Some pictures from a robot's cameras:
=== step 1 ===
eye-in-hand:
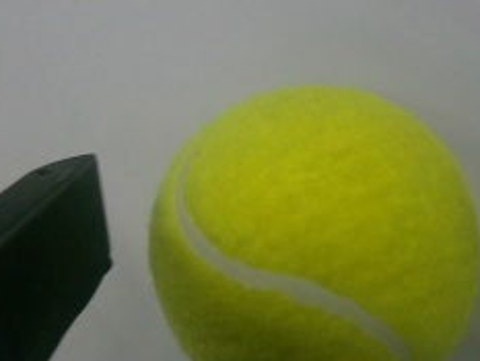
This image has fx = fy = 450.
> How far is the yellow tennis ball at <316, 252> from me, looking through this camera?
approx. 2.5 inches
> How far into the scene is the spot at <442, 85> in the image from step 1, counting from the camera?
approx. 5.3 inches
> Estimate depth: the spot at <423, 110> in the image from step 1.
approx. 5.2 inches
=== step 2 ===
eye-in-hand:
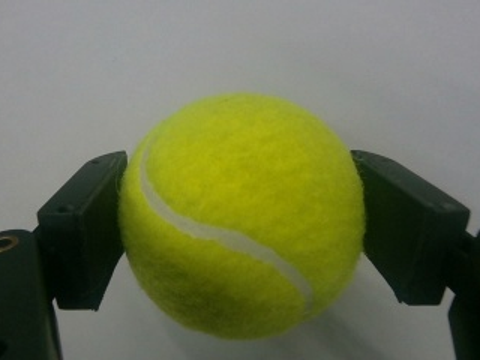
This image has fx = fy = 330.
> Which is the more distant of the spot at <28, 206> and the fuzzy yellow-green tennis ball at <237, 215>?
the spot at <28, 206>
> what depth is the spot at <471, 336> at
approx. 2.6 inches
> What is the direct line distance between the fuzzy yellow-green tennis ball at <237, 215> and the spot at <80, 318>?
approx. 4.1 inches
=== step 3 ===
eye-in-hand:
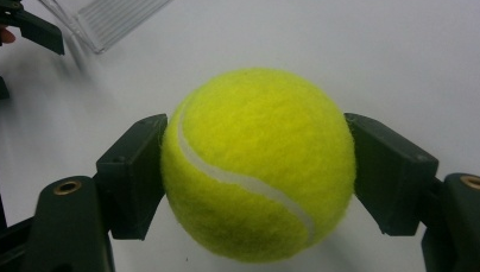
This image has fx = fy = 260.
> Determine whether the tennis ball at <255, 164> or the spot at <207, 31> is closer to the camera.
the tennis ball at <255, 164>
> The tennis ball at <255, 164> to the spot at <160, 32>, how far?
approx. 9.5 inches
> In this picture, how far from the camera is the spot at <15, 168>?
approx. 9.3 inches
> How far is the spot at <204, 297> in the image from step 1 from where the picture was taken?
approx. 2.8 inches
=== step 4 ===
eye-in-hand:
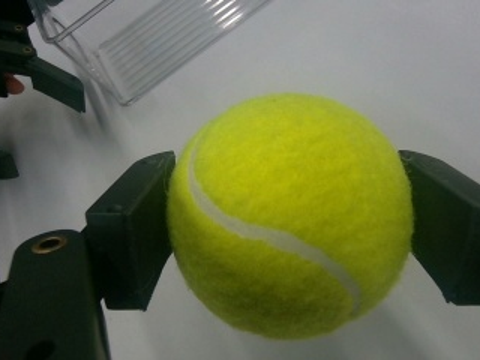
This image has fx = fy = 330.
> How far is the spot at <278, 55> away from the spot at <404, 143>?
approx. 4.5 inches
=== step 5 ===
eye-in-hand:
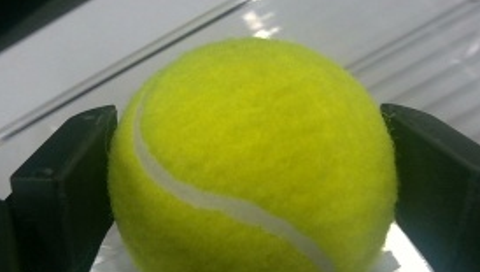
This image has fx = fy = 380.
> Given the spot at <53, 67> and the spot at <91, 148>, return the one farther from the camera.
the spot at <53, 67>
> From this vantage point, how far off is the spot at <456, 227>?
approx. 3.0 inches
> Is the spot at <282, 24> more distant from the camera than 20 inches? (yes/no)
no
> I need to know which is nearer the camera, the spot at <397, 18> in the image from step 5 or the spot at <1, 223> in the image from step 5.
the spot at <1, 223> in the image from step 5
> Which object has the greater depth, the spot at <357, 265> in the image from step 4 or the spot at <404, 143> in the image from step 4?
the spot at <404, 143> in the image from step 4
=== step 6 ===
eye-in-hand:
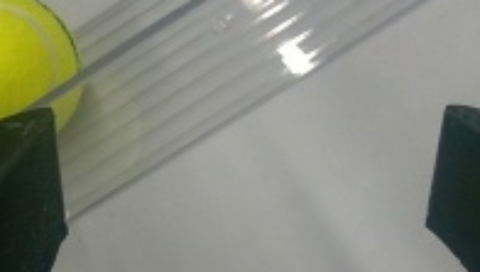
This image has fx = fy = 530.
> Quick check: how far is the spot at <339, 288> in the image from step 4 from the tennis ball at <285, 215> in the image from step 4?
approx. 0.8 inches
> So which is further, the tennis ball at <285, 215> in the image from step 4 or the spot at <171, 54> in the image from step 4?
the spot at <171, 54> in the image from step 4
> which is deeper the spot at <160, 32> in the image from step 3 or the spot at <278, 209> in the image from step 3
the spot at <160, 32> in the image from step 3
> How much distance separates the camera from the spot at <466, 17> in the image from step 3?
approx. 7.2 inches
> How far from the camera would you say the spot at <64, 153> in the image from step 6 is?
approx. 9.4 inches
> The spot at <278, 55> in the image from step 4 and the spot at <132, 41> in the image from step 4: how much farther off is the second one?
approx. 2.6 inches
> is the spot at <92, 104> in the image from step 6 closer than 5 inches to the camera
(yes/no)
no
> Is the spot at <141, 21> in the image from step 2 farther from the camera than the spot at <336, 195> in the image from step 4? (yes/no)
yes
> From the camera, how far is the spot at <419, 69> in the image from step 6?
approx. 8.5 inches
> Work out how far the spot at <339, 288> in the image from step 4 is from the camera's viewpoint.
approx. 2.8 inches
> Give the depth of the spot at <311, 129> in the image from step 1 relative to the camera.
approx. 2.8 inches
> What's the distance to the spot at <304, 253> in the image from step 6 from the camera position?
approx. 7.7 inches
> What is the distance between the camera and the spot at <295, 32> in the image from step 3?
approx. 8.5 inches
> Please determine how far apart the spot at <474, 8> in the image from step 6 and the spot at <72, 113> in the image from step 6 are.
approx. 6.9 inches
